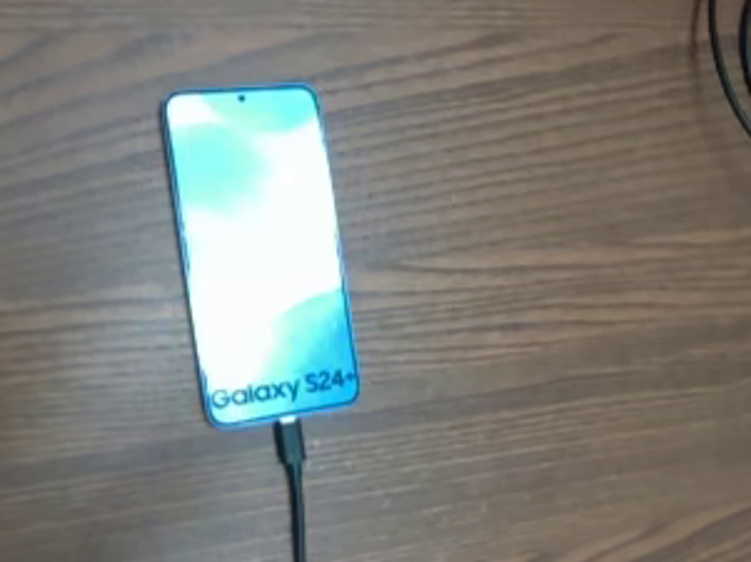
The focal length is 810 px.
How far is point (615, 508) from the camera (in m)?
0.452
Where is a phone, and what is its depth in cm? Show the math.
Pixel: (248, 143)
Edge pixels: (238, 89), (284, 415)
Size in pixels = √((284 - 238)² + (415 - 89)²) = 329 px
Physical size ≈ 15.6 cm
Depth = focal length · physical size / size in pixels = 810 · 15.6 / 329 = 38.4 cm
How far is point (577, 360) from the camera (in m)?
0.448
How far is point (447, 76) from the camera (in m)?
0.430
